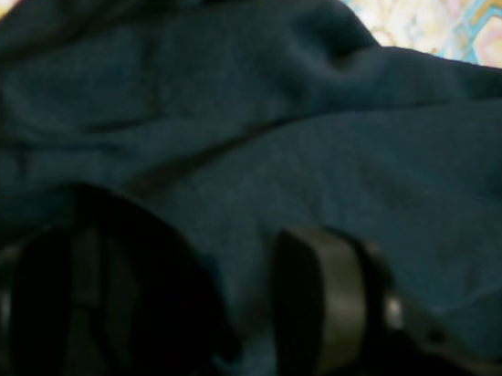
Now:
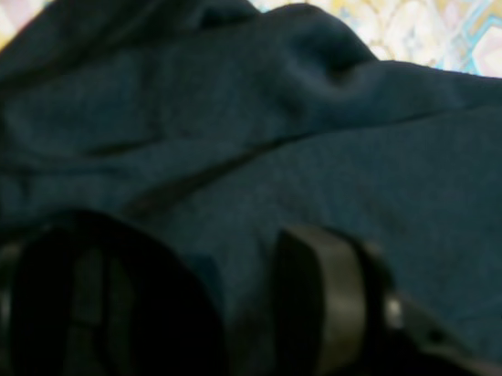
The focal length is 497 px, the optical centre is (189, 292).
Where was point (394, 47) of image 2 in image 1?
[396, 33]
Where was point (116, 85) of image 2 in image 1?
[115, 61]
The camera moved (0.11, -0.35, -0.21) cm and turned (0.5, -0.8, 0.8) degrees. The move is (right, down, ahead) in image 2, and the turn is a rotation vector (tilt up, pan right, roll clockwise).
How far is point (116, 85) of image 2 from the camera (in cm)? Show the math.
Match in image 1: (115, 61)
Lens distortion: small
Corrected for the turn = (115, 61) rotated by (-0.5, 0.8, -0.8) degrees = (119, 68)
Disparity in y = 68 - 85 = -17 px
Pixels from centre = 68 - 292 = -224 px
Depth = (focal length * move down - pixels from centre * move ahead) / disparity = (497 * (-0.35) - (-224) * (-0.21)) / (-17) = (-173.95 - 47.04) / (-17) = -220.99 / (-17) = 13.0 cm
